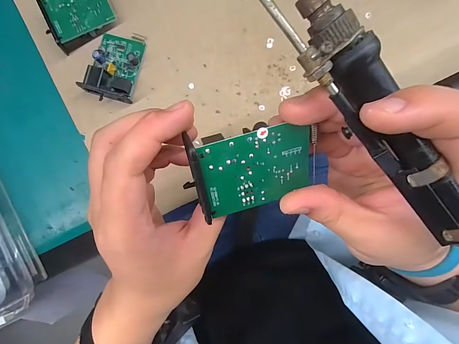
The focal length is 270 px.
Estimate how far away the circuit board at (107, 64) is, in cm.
28.5
